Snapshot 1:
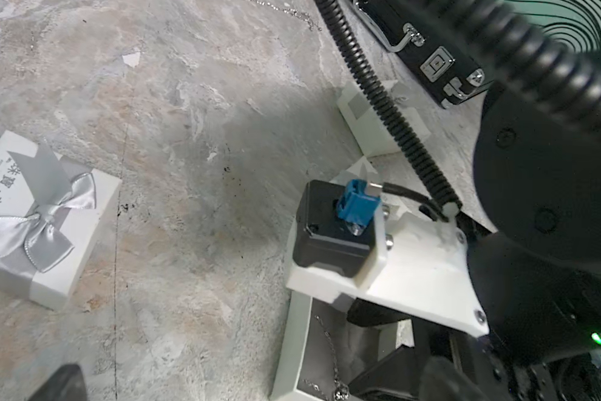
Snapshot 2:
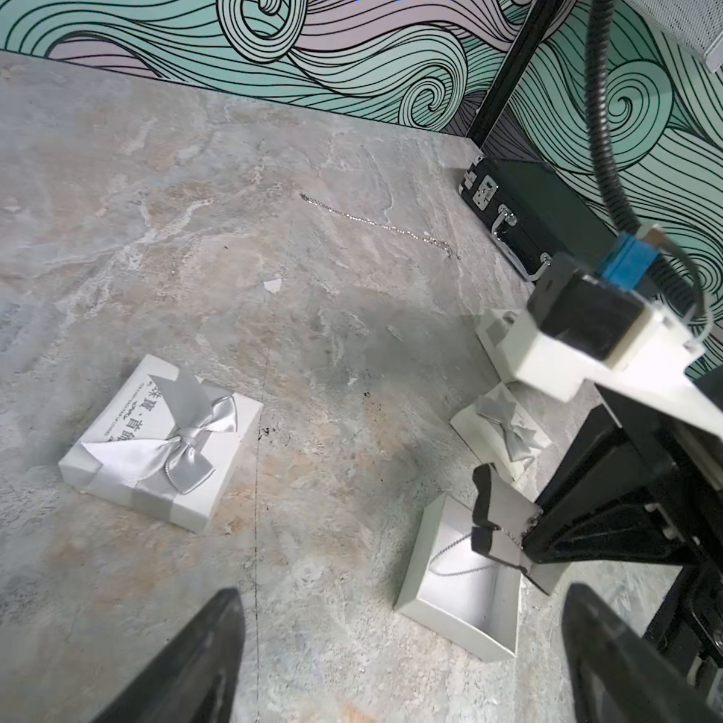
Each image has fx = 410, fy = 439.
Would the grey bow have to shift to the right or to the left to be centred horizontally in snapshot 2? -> left
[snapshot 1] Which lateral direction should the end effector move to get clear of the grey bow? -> right
